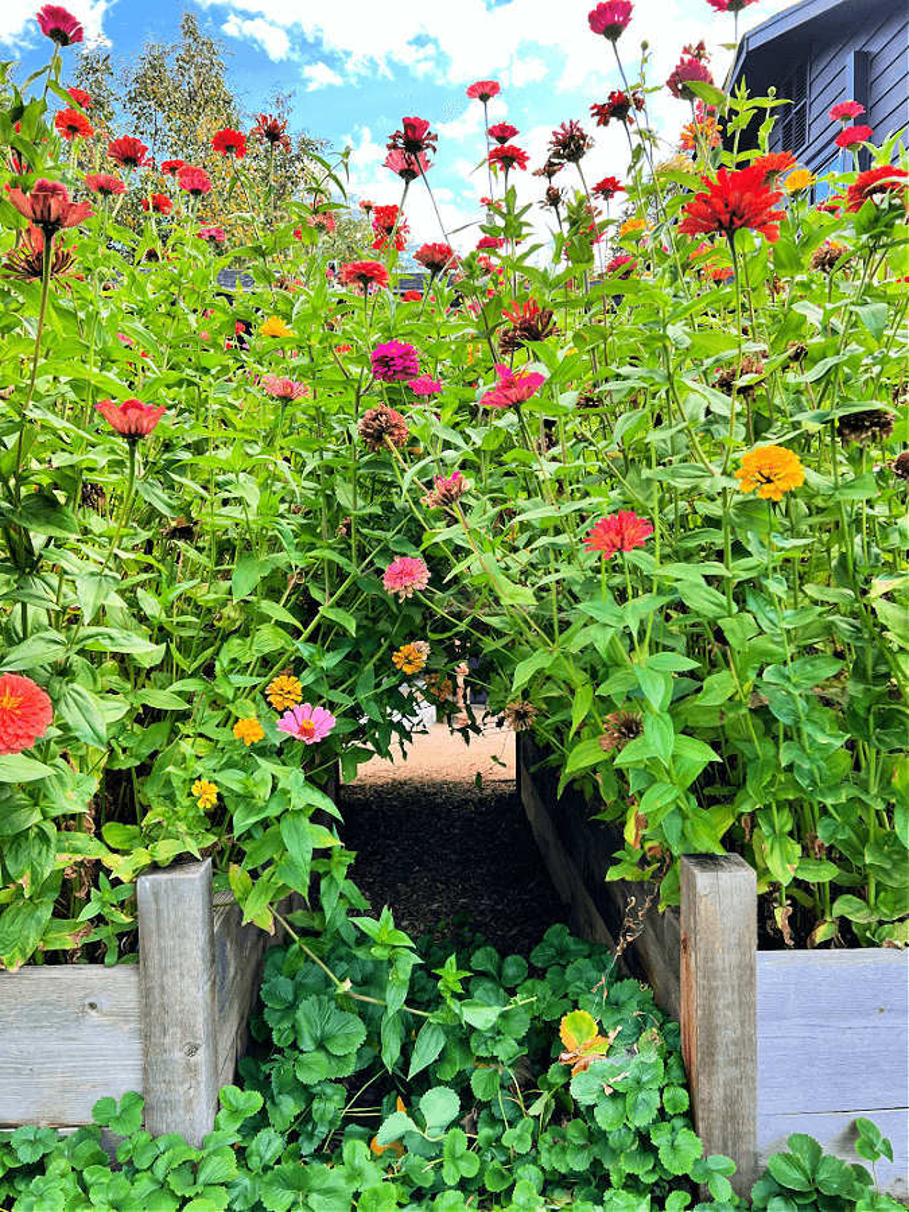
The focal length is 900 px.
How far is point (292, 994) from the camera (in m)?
1.204
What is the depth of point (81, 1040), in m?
1.084
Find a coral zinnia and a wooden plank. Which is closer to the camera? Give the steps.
Coral zinnia: at (734, 206), depth ≈ 90.9 cm
Wooden plank: at (721, 1007), depth ≈ 105.2 cm
Depths: 90.9 < 105.2
Answer: coral zinnia
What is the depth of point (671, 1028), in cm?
111.5
